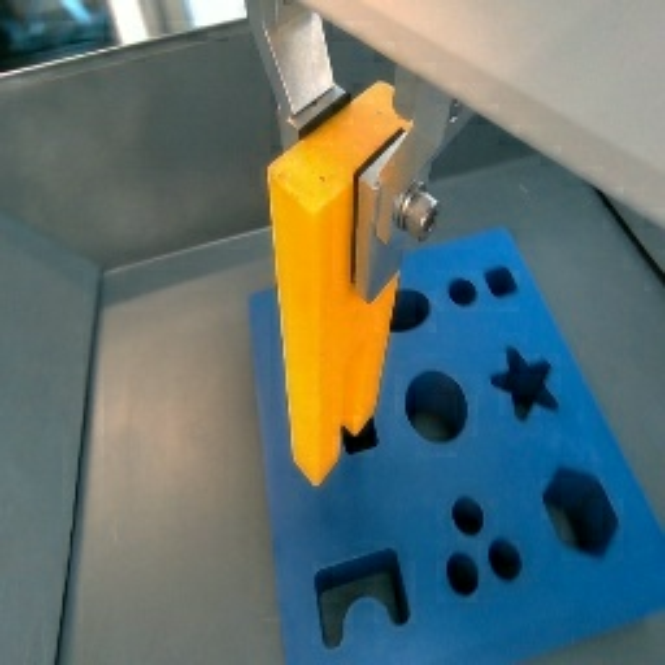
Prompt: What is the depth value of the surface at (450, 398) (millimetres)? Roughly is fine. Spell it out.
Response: Three hundred one millimetres

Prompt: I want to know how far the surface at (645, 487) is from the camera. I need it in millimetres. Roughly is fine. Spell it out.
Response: Two hundred ninety-six millimetres

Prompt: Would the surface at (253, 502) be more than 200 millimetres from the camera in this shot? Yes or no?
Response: Yes

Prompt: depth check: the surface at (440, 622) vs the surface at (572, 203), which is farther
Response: The surface at (572, 203)

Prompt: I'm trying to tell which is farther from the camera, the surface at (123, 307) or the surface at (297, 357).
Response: The surface at (123, 307)

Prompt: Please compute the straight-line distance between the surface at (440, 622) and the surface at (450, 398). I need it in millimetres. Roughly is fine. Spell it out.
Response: One hundred eighteen millimetres

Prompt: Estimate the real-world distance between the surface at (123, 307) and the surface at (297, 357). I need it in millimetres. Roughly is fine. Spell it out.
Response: Three hundred two millimetres

